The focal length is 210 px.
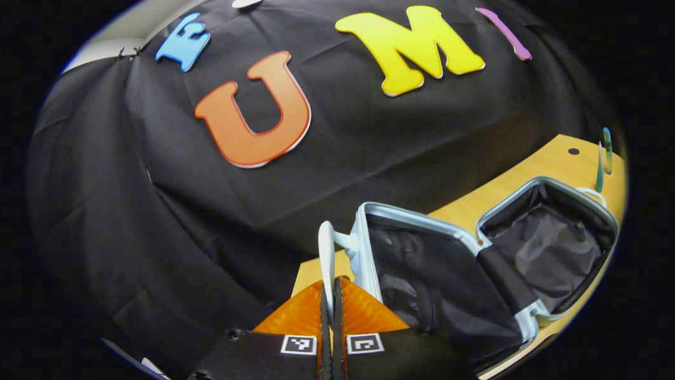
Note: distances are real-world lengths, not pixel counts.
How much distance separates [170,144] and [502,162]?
94.5 cm

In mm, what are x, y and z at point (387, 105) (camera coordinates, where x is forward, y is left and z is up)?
(401, -110, 210)

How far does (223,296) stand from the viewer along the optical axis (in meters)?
0.471

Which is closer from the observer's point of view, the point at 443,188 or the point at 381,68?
the point at 381,68

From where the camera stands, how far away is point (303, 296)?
10.4 cm

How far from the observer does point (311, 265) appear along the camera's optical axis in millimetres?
510

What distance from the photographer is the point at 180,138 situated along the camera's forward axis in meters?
0.429

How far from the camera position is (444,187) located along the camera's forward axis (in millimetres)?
457

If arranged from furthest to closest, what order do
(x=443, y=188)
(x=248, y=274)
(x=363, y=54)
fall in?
(x=248, y=274) > (x=443, y=188) > (x=363, y=54)

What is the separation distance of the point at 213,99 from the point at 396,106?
47.4 centimetres

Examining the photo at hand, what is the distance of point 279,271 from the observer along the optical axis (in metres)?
0.573

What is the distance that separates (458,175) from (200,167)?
0.675 metres

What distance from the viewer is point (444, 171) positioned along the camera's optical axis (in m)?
0.440

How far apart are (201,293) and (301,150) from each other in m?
0.551

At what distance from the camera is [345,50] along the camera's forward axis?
0.365m

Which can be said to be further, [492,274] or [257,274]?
[257,274]

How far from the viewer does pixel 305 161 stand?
1.493ft

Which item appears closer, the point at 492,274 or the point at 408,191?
the point at 492,274

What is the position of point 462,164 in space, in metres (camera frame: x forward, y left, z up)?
(0.431, -0.312, 0.075)

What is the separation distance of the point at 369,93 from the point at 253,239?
0.529 metres

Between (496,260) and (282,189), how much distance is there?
18.45 inches

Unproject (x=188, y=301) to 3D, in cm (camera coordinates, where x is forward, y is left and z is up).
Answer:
(37.6, 42.8, -36.3)

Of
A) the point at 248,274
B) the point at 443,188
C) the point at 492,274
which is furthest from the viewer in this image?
the point at 248,274
